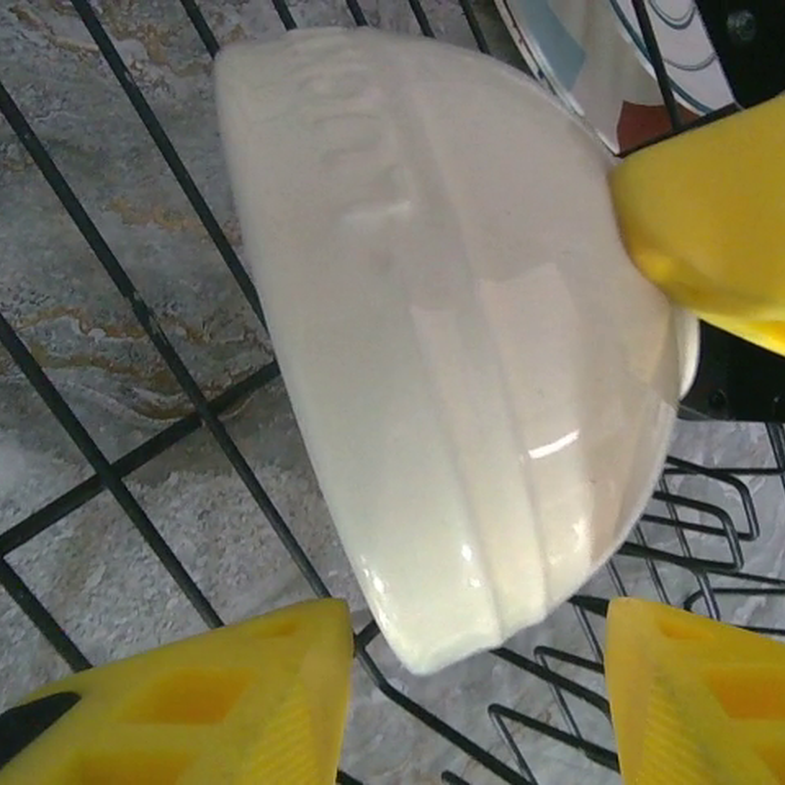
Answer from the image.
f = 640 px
### longest dimension the glossy cream bowl seen at [484, 363]
[metres]
0.080 metres

